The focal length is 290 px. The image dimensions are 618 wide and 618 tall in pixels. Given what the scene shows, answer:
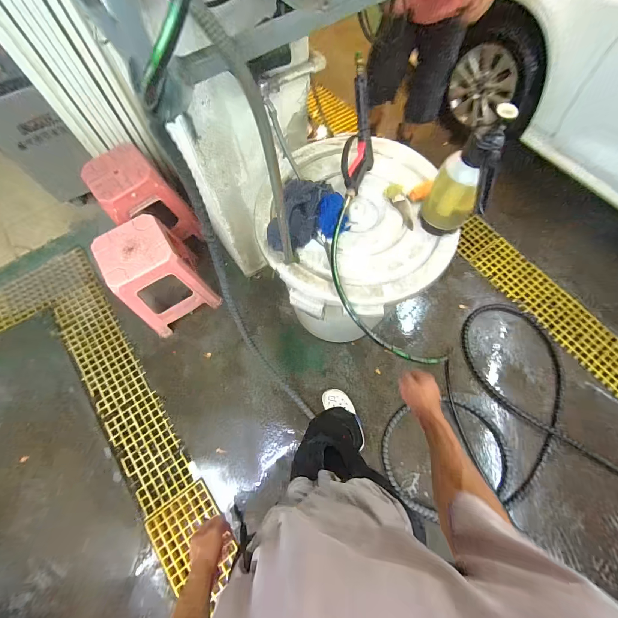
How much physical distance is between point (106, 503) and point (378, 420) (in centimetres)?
120.7

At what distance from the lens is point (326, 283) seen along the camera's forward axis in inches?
31.11

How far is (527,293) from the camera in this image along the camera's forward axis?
1.523 meters

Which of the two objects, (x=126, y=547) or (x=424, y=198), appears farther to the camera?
(x=126, y=547)

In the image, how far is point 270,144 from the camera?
547mm

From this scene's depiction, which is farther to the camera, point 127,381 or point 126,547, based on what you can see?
point 127,381

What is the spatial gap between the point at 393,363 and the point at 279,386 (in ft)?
1.765

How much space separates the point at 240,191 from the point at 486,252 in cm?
134.4

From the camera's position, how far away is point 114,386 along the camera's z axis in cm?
139.5

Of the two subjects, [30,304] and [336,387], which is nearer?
[336,387]

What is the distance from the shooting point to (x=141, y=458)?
1287 mm

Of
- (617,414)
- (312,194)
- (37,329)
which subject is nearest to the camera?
(312,194)

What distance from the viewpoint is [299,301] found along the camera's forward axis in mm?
841

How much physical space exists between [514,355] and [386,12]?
5.325 feet

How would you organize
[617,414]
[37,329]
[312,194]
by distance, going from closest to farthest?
1. [312,194]
2. [617,414]
3. [37,329]

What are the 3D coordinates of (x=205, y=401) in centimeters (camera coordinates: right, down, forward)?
(-48.7, 43.6, 138.4)

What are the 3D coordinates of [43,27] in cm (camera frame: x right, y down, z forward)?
(-92.9, -98.4, 102.6)

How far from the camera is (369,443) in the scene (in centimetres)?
129.6

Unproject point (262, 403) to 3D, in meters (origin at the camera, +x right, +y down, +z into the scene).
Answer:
(-0.213, 0.432, 1.341)

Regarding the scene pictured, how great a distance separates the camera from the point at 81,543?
1.180 m

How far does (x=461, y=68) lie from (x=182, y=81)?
6.346ft

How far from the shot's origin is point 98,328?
149.9 centimetres

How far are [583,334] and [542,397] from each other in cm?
43.7
